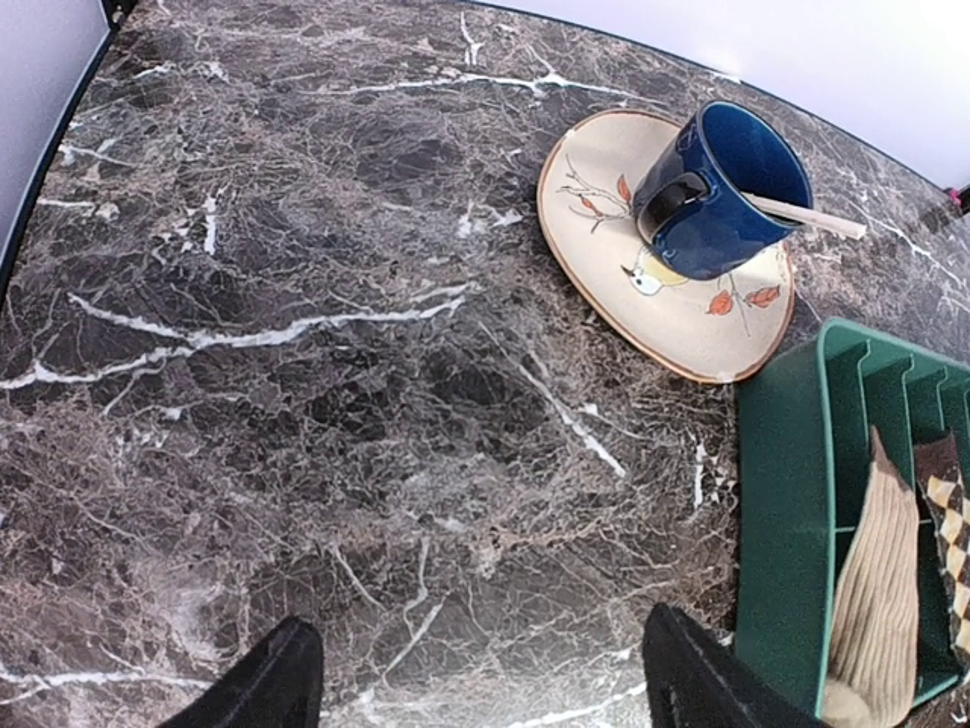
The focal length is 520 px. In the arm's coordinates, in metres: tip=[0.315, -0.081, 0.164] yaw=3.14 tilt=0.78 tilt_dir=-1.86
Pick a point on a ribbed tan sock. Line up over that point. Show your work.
Ribbed tan sock: pixel (876, 599)
Going straight down, the gripper lands at: (397, 579)
Gap right in the image ≈ 0.254 m
Gap up in the image ≈ -0.041 m
Image right, in the arm's axes = (cos(yaw), sin(yaw)) = (cos(3.14), sin(3.14)) = (-1.000, 0.002)
Image up, in the arm's axes = (-sin(yaw), cos(yaw)) = (-0.002, -1.000)
Move = gap right × image right + gap up × image up = 0.254 × (-1.000, 0.002) + (-0.041) × (-0.002, -1.000) = (-0.254, 0.042) m
Target = tip + move = (0.315, -0.081) + (-0.254, 0.042) = (0.061, -0.039) m
Length of the move = √((-0.254)² + 0.042²) = 0.257 m
Lined up before moving (within 0.02 m)? 0.257 ≥ 0.02, so no
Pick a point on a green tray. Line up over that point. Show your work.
Green tray: pixel (810, 408)
Going straight down, the gripper lands at: (397, 579)
Gap right in the image ≈ 0.199 m
Gap up in the image ≈ 0.071 m
Image right, in the arm's axes = (cos(yaw), sin(yaw)) = (cos(3.14), sin(3.14)) = (-1.000, 0.002)
Image up, in the arm's axes = (-sin(yaw), cos(yaw)) = (-0.002, -1.000)
Move = gap right × image right + gap up × image up = 0.199 × (-1.000, 0.002) + 0.071 × (-0.002, -1.000) = (-0.199, -0.071) m
Target = tip + move = (0.315, -0.081) + (-0.199, -0.071) = (0.116, -0.152) m
Length of the move = √((-0.199)² + (-0.071)²) = 0.211 m
Lined up before moving (within 0.02 m)? 0.211 ≥ 0.02, so no
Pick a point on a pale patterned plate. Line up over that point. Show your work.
Pale patterned plate: pixel (708, 329)
Going straight down, the gripper lands at: (397, 579)
Gap right in the image ≈ 0.190 m
Gap up in the image ≈ 0.139 m
Image right, in the arm's axes = (cos(yaw), sin(yaw)) = (cos(3.14), sin(3.14)) = (-1.000, 0.002)
Image up, in the arm's axes = (-sin(yaw), cos(yaw)) = (-0.002, -1.000)
Move = gap right × image right + gap up × image up = 0.190 × (-1.000, 0.002) + 0.139 × (-0.002, -1.000) = (-0.190, -0.139) m
Target = tip + move = (0.315, -0.081) + (-0.190, -0.139) = (0.125, -0.220) m
Length of the move = √((-0.190)² + (-0.139)²) = 0.235 m
Lined up before moving (within 0.02 m)? 0.235 ≥ 0.02, so no
